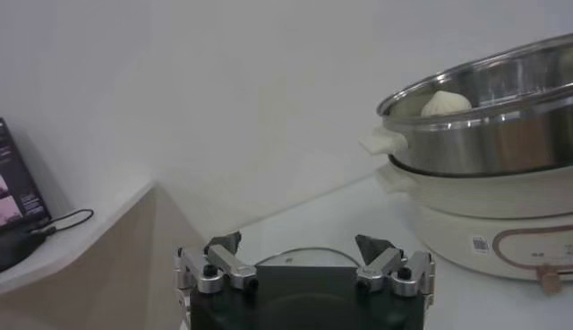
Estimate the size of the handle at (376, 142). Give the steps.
True span ~ 5.0 cm
Opposite edges: (363, 147), (400, 134)
Apparent span = sqrt((400 - 363)**2 + (147 - 134)**2) = 39 px
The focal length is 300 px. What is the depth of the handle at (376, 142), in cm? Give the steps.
Distance = focal length * true span / apparent span = 300 * 5.0 / 39 = 38.5 cm
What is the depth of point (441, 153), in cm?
33.3
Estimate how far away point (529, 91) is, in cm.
44.0
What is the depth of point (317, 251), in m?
0.552
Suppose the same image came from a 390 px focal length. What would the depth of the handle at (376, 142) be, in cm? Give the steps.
Distance = focal length * true span / apparent span = 390 * 5.0 / 39 = 50.0 cm
